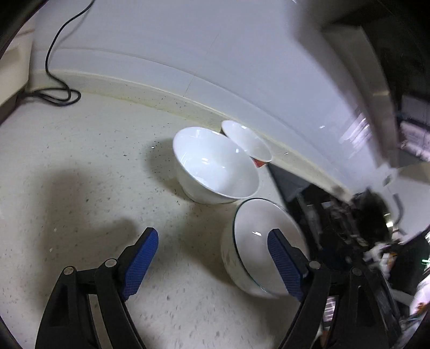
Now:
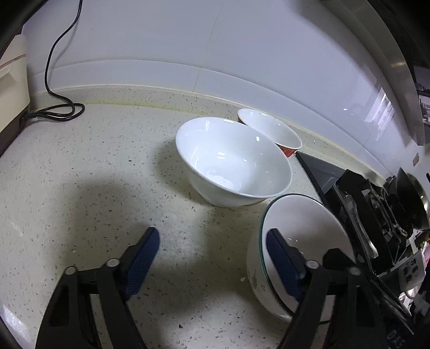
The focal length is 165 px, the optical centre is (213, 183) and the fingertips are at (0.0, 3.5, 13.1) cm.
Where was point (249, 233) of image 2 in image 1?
[222, 226]
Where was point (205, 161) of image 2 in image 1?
[191, 164]
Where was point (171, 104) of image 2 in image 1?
[162, 105]
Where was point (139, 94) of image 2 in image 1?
[134, 91]
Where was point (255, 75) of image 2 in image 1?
[242, 90]
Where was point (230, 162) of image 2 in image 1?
[212, 167]
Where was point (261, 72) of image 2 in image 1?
[247, 88]
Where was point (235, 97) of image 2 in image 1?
[219, 107]
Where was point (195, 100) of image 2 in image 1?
[184, 105]
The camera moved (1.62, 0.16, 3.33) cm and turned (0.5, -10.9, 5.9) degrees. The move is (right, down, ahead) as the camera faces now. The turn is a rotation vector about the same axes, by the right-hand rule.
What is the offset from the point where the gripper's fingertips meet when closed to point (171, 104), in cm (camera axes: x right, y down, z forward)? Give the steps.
Match in image 1: (162, 105)
Lens distortion: too large to triangulate
Estimated depth ≈ 26.3 cm
Right of the camera ≈ -7.4 cm
Down from the camera ≈ -14.1 cm
From the fingertips = (right, down, depth) - fingertips = (-7.4, -14.1, 26.3) - (0.0, 3.5, 13.1) = (-7.4, -17.6, 13.2) cm
Between the fingers? no
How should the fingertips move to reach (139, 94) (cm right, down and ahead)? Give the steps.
Match in image 1: (134, 91)
Lens distortion: too large to triangulate
Estimated depth ≈ 24.2 cm
Right of the camera ≈ -13.0 cm
Down from the camera ≈ -15.8 cm
From the fingertips = (right, down, depth) - fingertips = (-13.0, -15.8, 24.2) - (0.0, 3.5, 13.1) = (-13.0, -19.3, 11.1) cm
Between the fingers? no
